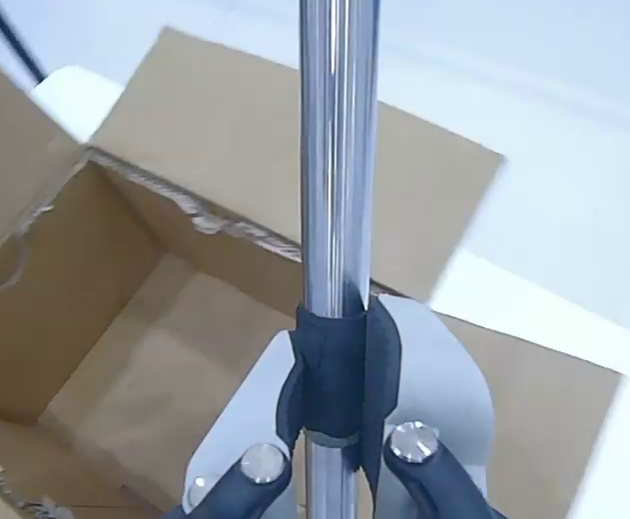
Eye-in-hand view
In this image, which is closer: the spot at pixel (512, 254) or the shiny metal rod near (337, 86)? the shiny metal rod near (337, 86)
Taking depth into account, what's the distance between the spot at pixel (286, 33) and the shiny metal rod near (337, 86)? Roughly is fine. 1.68m
Distance of the spot at pixel (538, 146) relative to the spot at pixel (512, 254)? Roughly is fine. 0.36m
